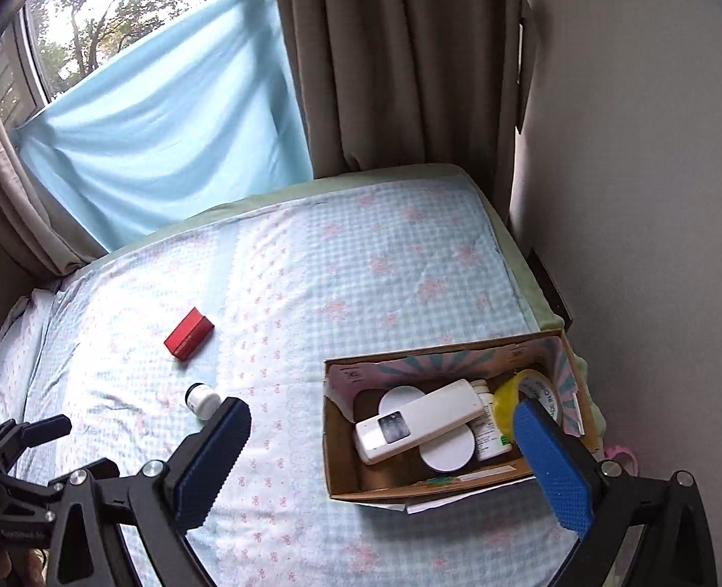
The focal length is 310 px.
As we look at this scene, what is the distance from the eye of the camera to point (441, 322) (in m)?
0.496

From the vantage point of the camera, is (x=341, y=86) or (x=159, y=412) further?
(x=341, y=86)

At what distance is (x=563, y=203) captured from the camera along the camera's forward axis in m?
0.589

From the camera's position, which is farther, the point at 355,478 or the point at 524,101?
the point at 524,101

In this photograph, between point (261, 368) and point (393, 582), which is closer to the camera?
point (393, 582)

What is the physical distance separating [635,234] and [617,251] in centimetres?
6.4

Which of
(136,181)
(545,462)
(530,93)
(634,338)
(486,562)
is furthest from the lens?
(136,181)

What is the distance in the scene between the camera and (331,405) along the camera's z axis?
365 millimetres

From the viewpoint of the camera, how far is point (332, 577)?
0.288 meters

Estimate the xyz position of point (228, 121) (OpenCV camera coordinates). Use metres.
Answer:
(-0.429, -0.555, 0.828)

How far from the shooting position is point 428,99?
68.5 centimetres

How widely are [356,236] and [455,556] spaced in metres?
0.594

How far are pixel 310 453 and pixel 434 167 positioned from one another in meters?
0.724

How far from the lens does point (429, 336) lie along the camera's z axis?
486 mm

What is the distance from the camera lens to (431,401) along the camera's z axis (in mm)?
361

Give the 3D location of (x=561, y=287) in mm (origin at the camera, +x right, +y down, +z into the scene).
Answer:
(498, -23, 663)

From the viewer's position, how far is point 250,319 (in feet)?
1.877

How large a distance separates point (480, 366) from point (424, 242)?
292mm

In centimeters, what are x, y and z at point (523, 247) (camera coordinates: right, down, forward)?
(48.7, -14.6, 84.8)

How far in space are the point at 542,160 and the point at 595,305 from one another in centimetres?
37.4

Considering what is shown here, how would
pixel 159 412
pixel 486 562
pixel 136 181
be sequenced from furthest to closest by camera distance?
pixel 136 181
pixel 159 412
pixel 486 562

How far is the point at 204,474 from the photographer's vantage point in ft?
0.233

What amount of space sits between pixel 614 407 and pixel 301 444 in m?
0.611
